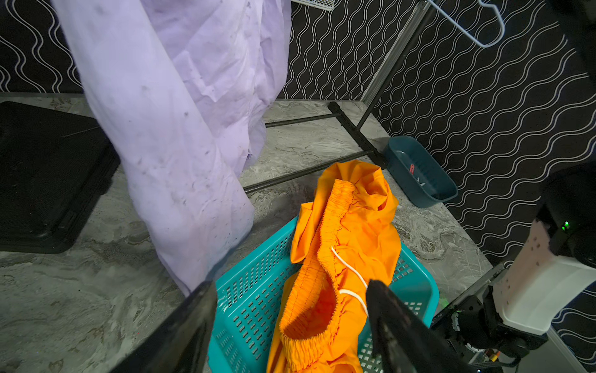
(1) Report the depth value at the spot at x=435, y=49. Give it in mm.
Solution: Approx. 717 mm
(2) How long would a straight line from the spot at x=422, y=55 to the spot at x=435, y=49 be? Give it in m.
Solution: Approx. 0.044 m
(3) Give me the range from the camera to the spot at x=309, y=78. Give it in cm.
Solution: Approx. 78.4 cm
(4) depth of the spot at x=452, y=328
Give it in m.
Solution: Approx. 0.451 m
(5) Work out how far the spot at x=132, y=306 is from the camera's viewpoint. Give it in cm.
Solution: Approx. 31.8 cm
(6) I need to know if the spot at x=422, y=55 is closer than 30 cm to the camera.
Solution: No
